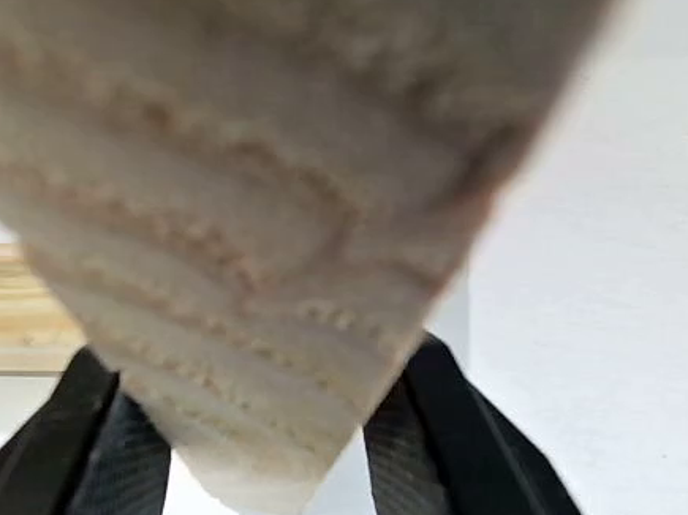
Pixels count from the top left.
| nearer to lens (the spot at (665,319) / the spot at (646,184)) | the spot at (665,319) |
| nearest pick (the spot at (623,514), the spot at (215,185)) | the spot at (215,185) |
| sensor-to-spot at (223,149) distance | 3.9 cm |
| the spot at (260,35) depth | 3.4 cm |
